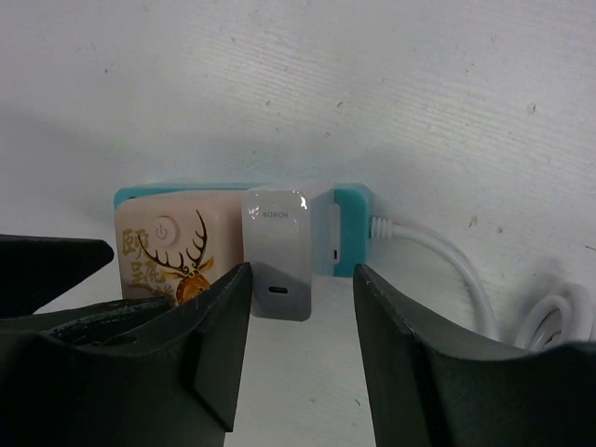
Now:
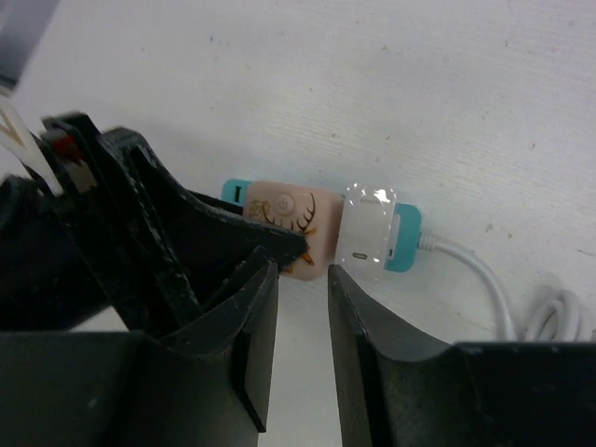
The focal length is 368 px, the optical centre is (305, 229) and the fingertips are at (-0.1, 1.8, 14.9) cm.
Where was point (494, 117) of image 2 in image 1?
[482, 70]
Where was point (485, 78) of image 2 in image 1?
[469, 12]
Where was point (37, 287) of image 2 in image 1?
out of view
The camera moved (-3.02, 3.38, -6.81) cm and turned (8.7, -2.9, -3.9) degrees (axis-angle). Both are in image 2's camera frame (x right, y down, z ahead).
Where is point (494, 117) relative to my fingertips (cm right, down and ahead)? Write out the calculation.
Match in image 1: (482, 70)
Lens distortion: small
Without the rotation = (482, 70) rotated by (-8.7, 2.9, 3.9) degrees = (504, 142)
Shift in y = 142 − 117 = 25 px
Pixels from centre = 142 − 229 = -87 px
Depth = (focal length × move down − pixels from centre × move ahead) ÷ shift = (368 × 3.38 − (-87) × (-6.81)) ÷ 25 = (1243.84 − 592.47) ÷ 25 = 651.37 ÷ 25 = 26.1 cm
Right of the camera ≈ 13.6 cm
Down from the camera ≈ -8.1 cm
From the fingertips = (right, down, depth) − fingertips = (13.6, -8.1, 26.1) − (-0.1, 1.8, 14.9) = (13.7, -9.9, 11.2) cm
Between the fingers? no
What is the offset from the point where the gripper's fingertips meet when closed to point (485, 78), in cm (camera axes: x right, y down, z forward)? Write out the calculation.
Match in image 1: (469, 12)
Lens distortion: small
Without the rotation = (469, 12) rotated by (-8.7, 2.9, 3.9) degrees = (491, 89)
Shift in y = 89 − 78 = 11 px
Pixels from centre = 89 − 229 = -140 px
Depth = (focal length × move down − pixels from centre × move ahead) ÷ shift = (368 × 3.38 − (-140) × (-6.81)) ÷ 11 = (1243.84 − 953.4) ÷ 11 = 290.44 ÷ 11 = 26.4 cm
Right of the camera ≈ 13.1 cm
Down from the camera ≈ -10.9 cm
From the fingertips = (right, down, depth) − fingertips = (13.1, -10.9, 26.4) − (-0.1, 1.8, 14.9) = (13.2, -12.7, 11.5) cm
Between the fingers? no
